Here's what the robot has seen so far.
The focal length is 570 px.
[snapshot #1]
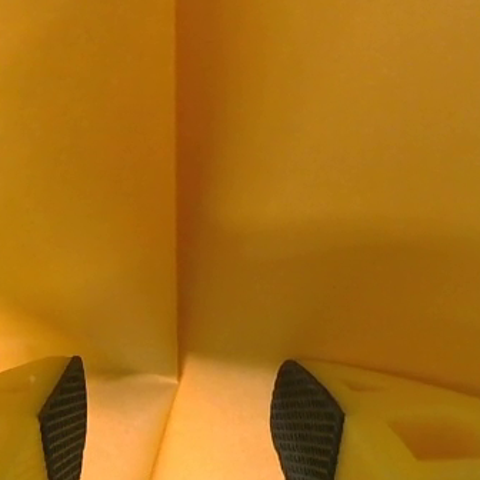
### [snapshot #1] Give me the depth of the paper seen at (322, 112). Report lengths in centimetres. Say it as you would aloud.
Eight centimetres

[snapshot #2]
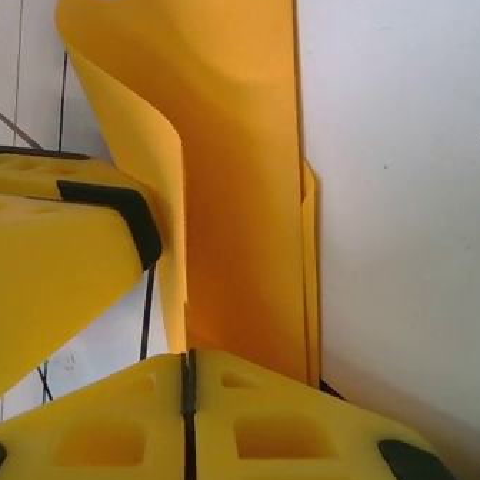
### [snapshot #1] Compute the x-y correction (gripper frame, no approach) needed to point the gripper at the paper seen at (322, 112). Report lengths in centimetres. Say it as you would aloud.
Two centimetres right; four centimetres up

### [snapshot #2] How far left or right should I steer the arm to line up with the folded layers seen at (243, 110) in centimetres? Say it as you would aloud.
One centimetre right

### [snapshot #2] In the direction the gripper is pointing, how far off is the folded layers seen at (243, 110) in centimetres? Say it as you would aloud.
Three centimetres

